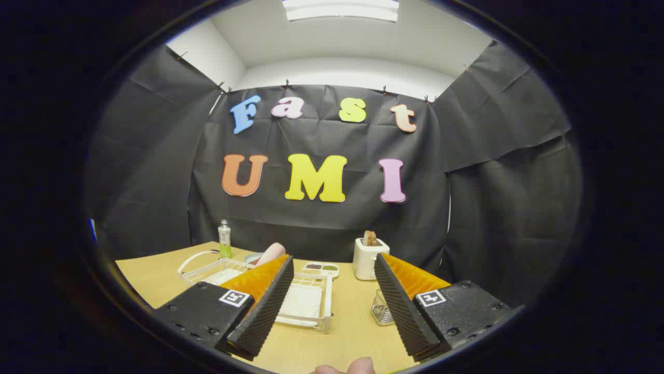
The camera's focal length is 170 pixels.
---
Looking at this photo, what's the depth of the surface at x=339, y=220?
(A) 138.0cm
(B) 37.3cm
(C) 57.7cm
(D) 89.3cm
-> D
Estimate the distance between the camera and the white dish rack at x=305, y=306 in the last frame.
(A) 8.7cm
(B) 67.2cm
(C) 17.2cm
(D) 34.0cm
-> D
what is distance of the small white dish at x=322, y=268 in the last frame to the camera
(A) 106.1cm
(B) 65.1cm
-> B
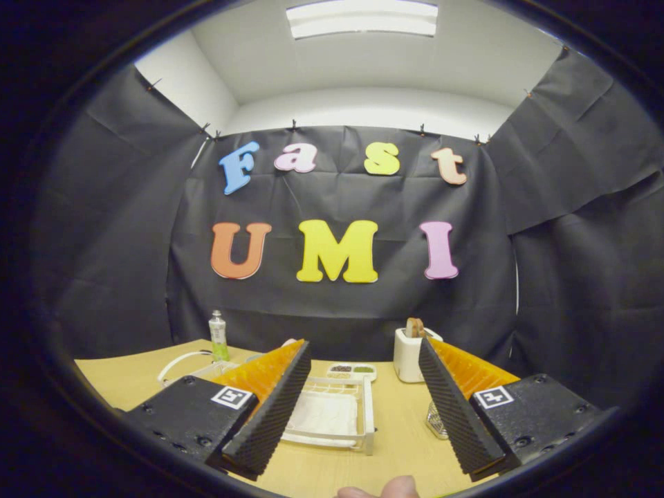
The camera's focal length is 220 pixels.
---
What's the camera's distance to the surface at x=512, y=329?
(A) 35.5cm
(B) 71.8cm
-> B
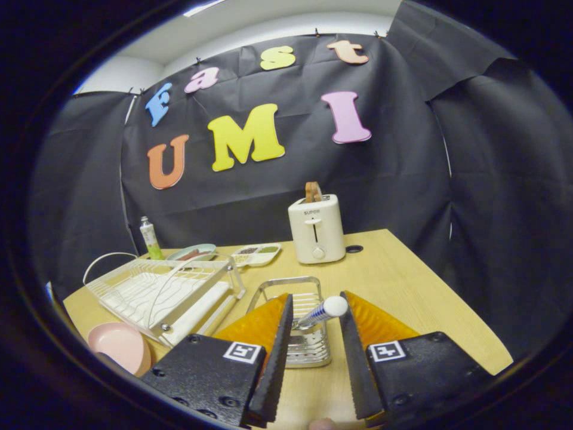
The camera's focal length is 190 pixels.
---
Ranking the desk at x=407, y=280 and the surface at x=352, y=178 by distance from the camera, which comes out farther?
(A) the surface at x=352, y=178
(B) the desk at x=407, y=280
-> A
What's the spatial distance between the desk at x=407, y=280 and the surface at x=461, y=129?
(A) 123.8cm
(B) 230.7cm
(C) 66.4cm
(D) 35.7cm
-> C
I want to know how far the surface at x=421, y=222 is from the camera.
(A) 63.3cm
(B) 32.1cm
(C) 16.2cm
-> A
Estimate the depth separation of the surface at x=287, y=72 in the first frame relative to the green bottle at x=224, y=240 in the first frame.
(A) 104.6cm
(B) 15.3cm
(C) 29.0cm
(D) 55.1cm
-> D
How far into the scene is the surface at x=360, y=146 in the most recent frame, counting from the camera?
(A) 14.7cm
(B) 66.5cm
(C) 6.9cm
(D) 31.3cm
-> B
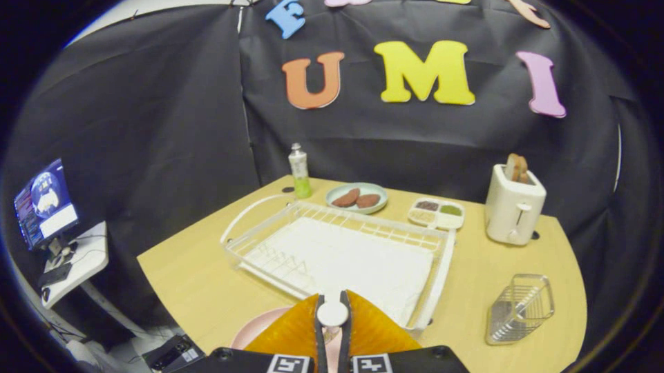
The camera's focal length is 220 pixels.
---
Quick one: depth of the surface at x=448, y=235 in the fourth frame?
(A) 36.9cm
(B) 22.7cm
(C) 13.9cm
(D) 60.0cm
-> A
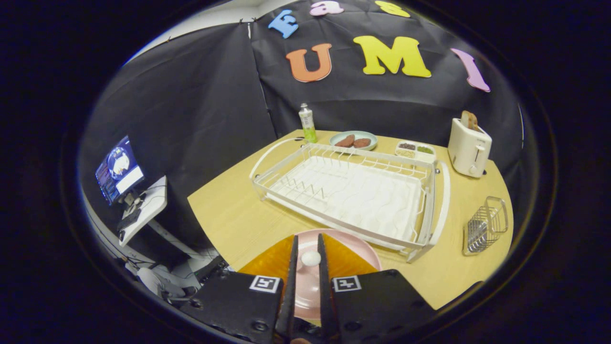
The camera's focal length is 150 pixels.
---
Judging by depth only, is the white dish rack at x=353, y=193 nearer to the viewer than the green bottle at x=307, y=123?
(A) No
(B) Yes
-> B
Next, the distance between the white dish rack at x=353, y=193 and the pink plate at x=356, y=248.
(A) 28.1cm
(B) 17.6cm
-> B
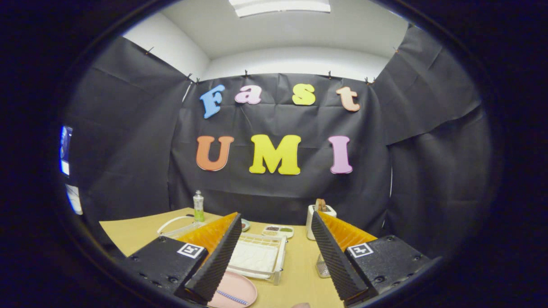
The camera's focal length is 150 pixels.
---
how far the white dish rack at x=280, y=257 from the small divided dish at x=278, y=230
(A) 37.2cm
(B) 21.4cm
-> A
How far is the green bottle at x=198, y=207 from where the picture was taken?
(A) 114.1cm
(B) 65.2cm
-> B
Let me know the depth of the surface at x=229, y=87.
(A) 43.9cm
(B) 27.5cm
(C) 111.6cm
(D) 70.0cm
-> C
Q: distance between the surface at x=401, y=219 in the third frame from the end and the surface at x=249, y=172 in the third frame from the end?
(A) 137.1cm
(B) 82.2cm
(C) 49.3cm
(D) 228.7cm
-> B
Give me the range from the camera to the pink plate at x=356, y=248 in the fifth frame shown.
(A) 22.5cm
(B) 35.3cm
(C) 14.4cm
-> A
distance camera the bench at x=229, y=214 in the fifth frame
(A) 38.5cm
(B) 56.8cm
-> A
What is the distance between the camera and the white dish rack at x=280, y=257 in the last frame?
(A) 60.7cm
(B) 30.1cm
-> B
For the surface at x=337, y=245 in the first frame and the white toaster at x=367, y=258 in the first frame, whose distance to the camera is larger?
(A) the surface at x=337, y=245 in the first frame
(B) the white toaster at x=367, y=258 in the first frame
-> A
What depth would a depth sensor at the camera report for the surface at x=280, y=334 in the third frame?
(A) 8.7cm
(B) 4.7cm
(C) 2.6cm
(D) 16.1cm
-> A
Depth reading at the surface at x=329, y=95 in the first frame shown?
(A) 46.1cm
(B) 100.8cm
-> B
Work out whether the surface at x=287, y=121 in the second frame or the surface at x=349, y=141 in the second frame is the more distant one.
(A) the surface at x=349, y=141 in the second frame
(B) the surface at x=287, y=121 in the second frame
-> B
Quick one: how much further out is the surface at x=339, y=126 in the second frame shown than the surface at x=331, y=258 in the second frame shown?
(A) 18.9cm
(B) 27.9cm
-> A
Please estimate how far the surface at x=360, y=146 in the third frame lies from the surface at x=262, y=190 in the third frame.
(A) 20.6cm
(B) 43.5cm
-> B
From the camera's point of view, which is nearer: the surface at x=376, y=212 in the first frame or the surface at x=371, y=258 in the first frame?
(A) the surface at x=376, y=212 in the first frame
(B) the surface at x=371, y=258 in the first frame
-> B
